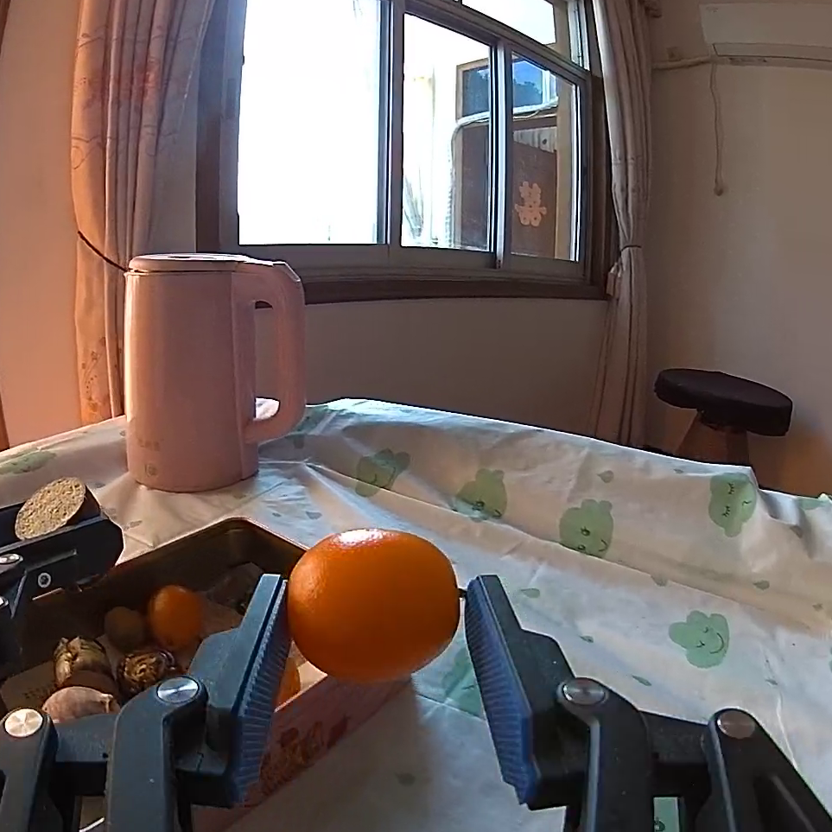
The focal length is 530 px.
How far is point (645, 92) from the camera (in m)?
1.756
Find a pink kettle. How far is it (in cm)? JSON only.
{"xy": [198, 422], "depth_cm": 46.5}
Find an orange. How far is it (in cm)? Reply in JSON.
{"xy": [371, 598], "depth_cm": 10.3}
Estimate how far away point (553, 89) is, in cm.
181.1
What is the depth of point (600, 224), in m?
2.039
